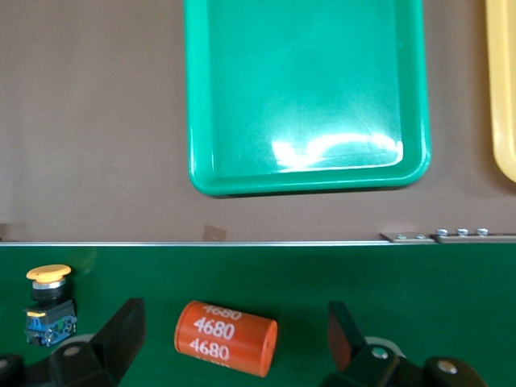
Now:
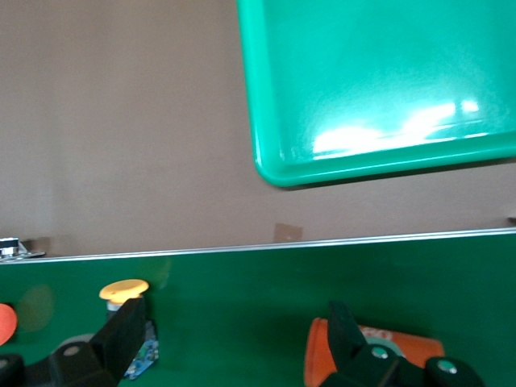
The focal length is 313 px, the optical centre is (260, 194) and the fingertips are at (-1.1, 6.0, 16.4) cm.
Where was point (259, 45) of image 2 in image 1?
[201, 74]
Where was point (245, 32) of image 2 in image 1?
[189, 62]
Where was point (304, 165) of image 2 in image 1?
[231, 178]
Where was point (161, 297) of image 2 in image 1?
[83, 281]
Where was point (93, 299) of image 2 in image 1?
[21, 279]
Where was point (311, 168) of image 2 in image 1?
[236, 182]
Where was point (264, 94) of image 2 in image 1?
[203, 116]
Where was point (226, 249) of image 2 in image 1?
[149, 244]
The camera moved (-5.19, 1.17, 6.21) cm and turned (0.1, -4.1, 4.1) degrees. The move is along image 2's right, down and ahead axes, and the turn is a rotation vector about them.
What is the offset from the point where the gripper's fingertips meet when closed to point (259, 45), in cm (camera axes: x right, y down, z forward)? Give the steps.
In image 1: (201, 74)
Lens distortion: small
Corrected for the turn = (201, 74) rotated by (-0.1, 4.1, -4.1) degrees = (216, 80)
Parallax in x = 216 − 259 = -43 px
Pixels from centre = 216 − 260 = -44 px
Depth = (focal length × move right − pixels from centre × move ahead) ÷ parallax = (313 × (-5.19) − (-44) × 6.21) ÷ (-43) = (-1624.47 − (-273.24)) ÷ (-43) = -1351.23 ÷ (-43) = 31.4 cm
Right of the camera ≈ -0.1 cm
Down from the camera ≈ -15.1 cm
From the fingertips = (right, down, depth) − fingertips = (-0.1, -15.1, 31.4) − (-1.1, 6.0, 16.4) = (1.0, -21.1, 15.0) cm
If I closed now, would that point be between the fingertips? no
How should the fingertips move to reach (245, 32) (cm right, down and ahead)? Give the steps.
In image 1: (189, 62)
Lens distortion: small
Corrected for the turn = (189, 62) rotated by (-0.1, 4.1, -4.1) degrees = (203, 69)
Parallax in x = 203 − 245 = -42 px
Pixels from centre = 203 − 260 = -57 px
Depth = (focal length × move right − pixels from centre × move ahead) ÷ parallax = (313 × (-5.19) − (-57) × 6.21) ÷ (-42) = (-1624.47 − (-353.97)) ÷ (-42) = -1270.5 ÷ (-42) = 30.2 cm
Right of the camera ≈ -1.4 cm
Down from the camera ≈ -15.8 cm
From the fingertips = (right, down, depth) − fingertips = (-1.4, -15.8, 30.2) − (-1.1, 6.0, 16.4) = (-0.3, -21.8, 13.8) cm
If I closed now, would that point be between the fingertips? no
